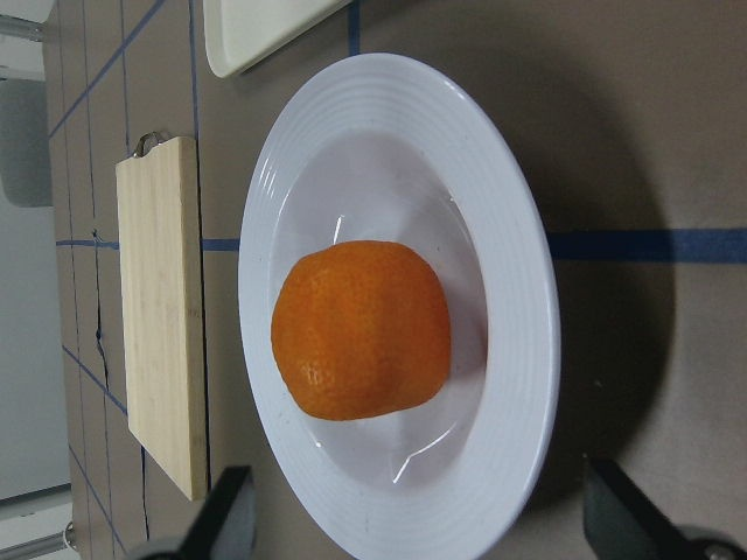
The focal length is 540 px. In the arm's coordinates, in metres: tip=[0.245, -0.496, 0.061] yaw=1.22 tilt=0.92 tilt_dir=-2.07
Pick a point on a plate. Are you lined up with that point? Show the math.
Plate: pixel (379, 151)
Where the gripper would land if lowered straight down: (492, 451)
Offset right in the picture ≈ -0.063 m
Offset up in the picture ≈ 0.114 m
Picture right, in the arm's axes = (cos(yaw), sin(yaw)) = (cos(1.22), sin(1.22)) = (0.344, 0.939)
Picture up, in the arm's axes = (-sin(yaw), cos(yaw)) = (-0.939, 0.344)
Move = offset right × picture right + offset up × picture up = -0.063 × (0.344, 0.939) + 0.114 × (-0.939, 0.344) = (-0.129, -0.020) m
New position = tip + move = (0.245, -0.496) + (-0.129, -0.020) = (0.116, -0.516) m
Distance to move = √((-0.129)² + (-0.020)²) = 0.131 m
Lined up (within 0.02 m)? 0.131 ≥ 0.02, so no
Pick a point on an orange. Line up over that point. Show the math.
Orange: pixel (362, 335)
Where the gripper would land if lowered straight down: (492, 451)
Offset right in the picture ≈ -0.032 m
Offset up in the picture ≈ 0.039 m
Picture right, in the arm's axes = (cos(yaw), sin(yaw)) = (cos(1.22), sin(1.22)) = (0.344, 0.939)
Picture up, in the arm's axes = (-sin(yaw), cos(yaw)) = (-0.939, 0.344)
Move = offset right × picture right + offset up × picture up = -0.032 × (0.344, 0.939) + 0.039 × (-0.939, 0.344) = (-0.048, -0.017) m
New position = tip + move = (0.245, -0.496) + (-0.048, -0.017) = (0.197, -0.513) m
Distance to move = √((-0.048)² + (-0.017)²) = 0.051 m
Lined up already (within 0.02 m)? 0.051 ≥ 0.02, so no
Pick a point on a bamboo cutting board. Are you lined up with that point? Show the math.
Bamboo cutting board: pixel (156, 183)
Where the gripper would land if lowered straight down: (492, 451)
Offset right in the picture ≈ -0.418 m
Offset up in the picture ≈ 0.157 m
Picture right, in the arm's axes = (cos(yaw), sin(yaw)) = (cos(1.22), sin(1.22)) = (0.344, 0.939)
Picture up, in the arm's axes = (-sin(yaw), cos(yaw)) = (-0.939, 0.344)
Move = offset right × picture right + offset up × picture up = -0.418 × (0.344, 0.939) + 0.157 × (-0.939, 0.344) = (-0.291, -0.338) m
New position = tip + move = (0.245, -0.496) + (-0.291, -0.338) = (-0.046, -0.834) m
Distance to move = √((-0.291)² + (-0.338)²) = 0.446 m
Lined up (within 0.02 m)? 0.446 ≥ 0.02, so no
